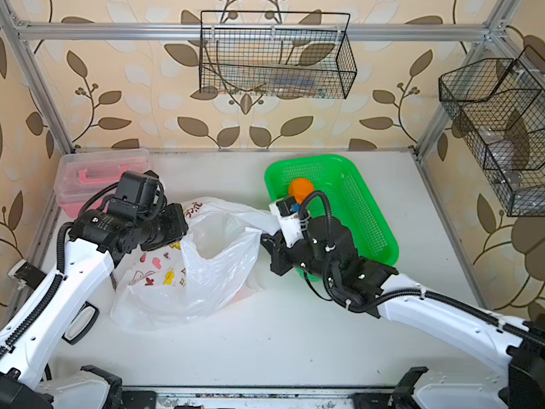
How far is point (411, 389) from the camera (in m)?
0.65
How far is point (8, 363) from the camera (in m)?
0.40
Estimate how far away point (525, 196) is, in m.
0.65
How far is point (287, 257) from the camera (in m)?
0.71
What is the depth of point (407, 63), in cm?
102.6
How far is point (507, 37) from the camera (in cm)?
90.0
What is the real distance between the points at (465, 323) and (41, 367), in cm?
52.7
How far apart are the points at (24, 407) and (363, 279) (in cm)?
49.1
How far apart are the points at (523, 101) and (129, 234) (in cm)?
87.6
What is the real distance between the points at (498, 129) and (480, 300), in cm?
43.7
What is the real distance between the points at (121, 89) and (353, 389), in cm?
97.0
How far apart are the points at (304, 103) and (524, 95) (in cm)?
52.6
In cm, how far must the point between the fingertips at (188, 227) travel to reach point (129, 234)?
25.0
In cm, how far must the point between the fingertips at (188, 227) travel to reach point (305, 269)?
25.8
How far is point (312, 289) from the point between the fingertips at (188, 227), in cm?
28.0
